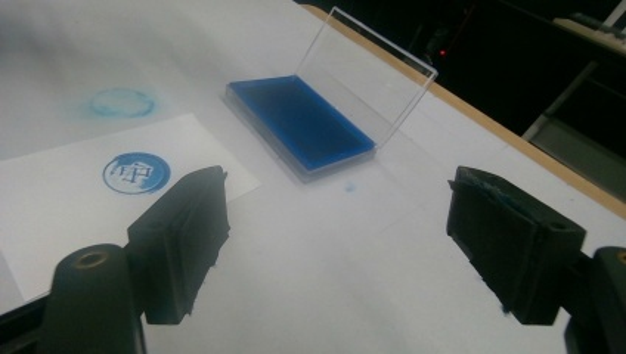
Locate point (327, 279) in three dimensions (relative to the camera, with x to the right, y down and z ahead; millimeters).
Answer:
(9, 66, 206)

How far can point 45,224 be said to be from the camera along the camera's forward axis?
18.3 cm

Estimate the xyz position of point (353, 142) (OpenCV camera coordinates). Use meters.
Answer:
(0.038, -0.032, 0.300)

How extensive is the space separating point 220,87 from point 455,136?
28.2 centimetres

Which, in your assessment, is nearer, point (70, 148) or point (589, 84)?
point (70, 148)

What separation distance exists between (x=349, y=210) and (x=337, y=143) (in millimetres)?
67

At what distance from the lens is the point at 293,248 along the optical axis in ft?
0.709

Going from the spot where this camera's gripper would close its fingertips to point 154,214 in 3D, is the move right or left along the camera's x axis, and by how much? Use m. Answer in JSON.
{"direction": "left", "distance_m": 0.043}

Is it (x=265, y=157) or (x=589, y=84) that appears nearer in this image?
(x=265, y=157)

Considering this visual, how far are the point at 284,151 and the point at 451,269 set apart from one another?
160 mm

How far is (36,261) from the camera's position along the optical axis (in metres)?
0.168

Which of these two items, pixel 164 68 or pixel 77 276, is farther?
pixel 164 68

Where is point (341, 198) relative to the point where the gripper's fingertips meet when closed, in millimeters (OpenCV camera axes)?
(15, 11, 151)

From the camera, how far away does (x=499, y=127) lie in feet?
1.622

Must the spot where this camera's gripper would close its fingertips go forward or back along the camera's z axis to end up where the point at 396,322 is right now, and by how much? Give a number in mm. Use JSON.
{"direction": "forward", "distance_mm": 84}

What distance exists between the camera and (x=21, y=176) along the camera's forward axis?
0.661 feet

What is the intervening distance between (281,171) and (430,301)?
14.7 cm

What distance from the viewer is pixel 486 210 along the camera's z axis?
0.082 m

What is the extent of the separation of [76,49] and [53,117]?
0.379 feet

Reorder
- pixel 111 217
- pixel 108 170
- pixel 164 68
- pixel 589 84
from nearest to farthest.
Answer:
pixel 111 217, pixel 108 170, pixel 164 68, pixel 589 84

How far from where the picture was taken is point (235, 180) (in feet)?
0.809

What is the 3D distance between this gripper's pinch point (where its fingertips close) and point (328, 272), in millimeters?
113

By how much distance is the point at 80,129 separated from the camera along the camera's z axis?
0.243 m

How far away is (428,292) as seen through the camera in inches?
8.61

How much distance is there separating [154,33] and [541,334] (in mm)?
476

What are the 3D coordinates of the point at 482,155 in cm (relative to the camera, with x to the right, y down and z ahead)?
(20.0, -2.5, 37.6)

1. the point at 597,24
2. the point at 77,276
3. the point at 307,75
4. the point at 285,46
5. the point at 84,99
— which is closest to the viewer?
the point at 77,276
